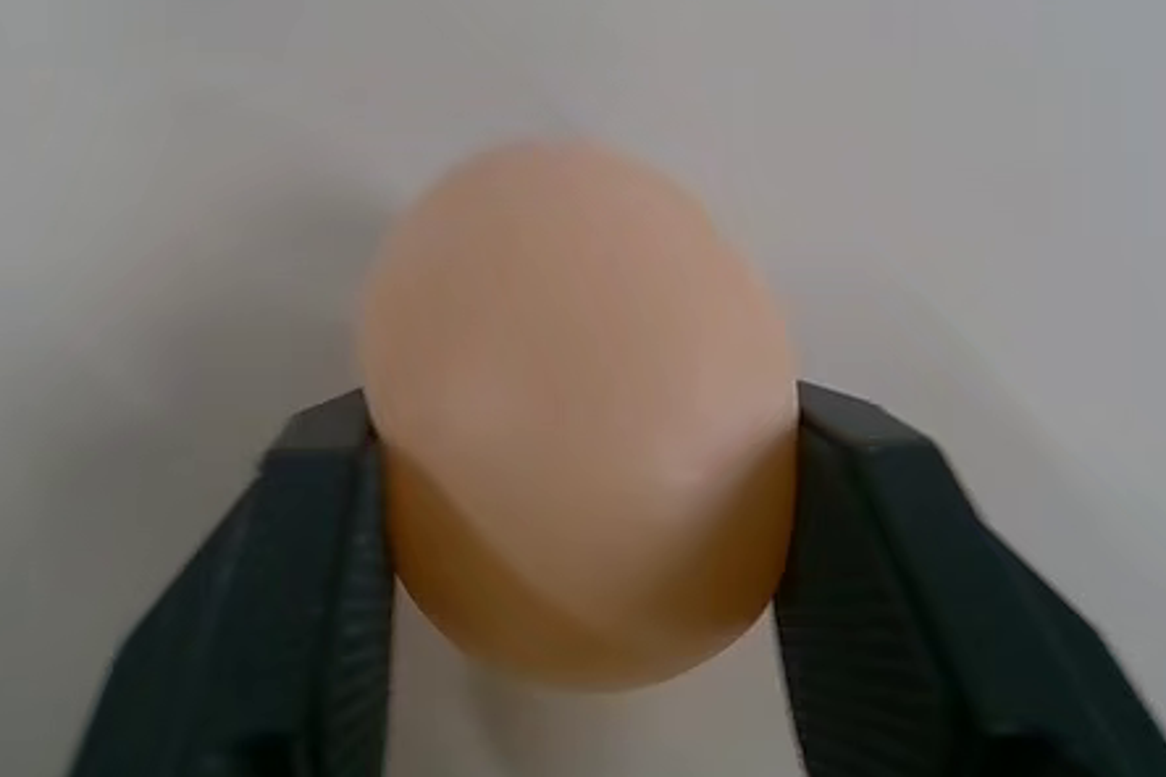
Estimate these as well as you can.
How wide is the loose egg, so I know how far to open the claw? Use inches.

~1.3 inches

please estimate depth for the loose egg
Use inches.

~3.1 inches

